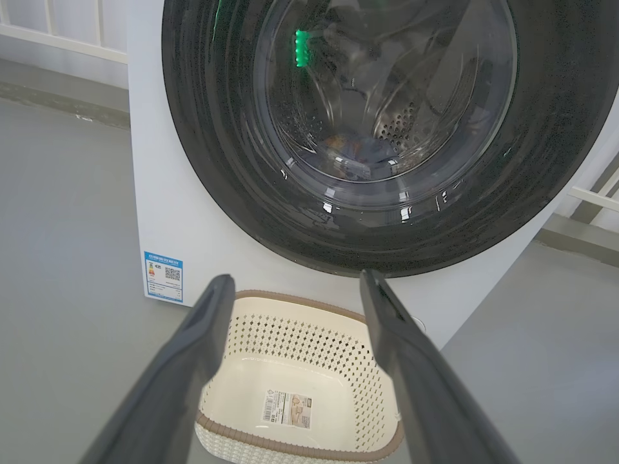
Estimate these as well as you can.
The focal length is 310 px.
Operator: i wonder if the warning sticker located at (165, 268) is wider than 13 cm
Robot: Nope.
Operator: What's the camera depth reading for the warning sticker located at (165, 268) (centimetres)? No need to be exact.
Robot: 54 cm.
